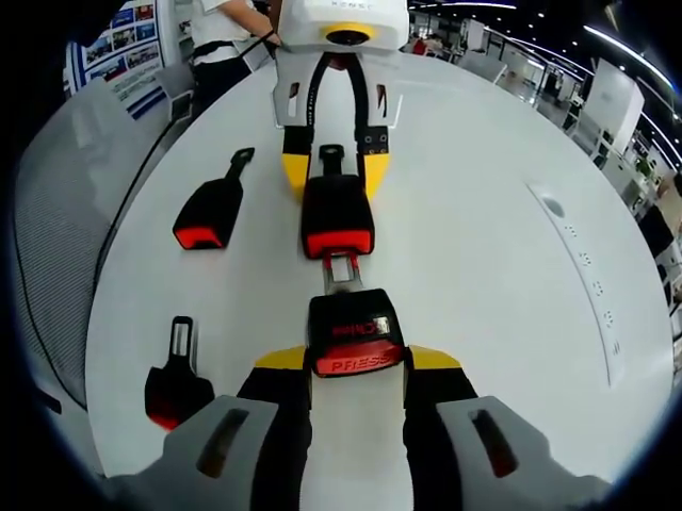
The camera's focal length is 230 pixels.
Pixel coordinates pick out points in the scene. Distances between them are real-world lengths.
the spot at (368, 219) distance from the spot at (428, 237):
0.060 meters
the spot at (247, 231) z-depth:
0.180 meters
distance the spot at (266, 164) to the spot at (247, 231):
0.101 meters
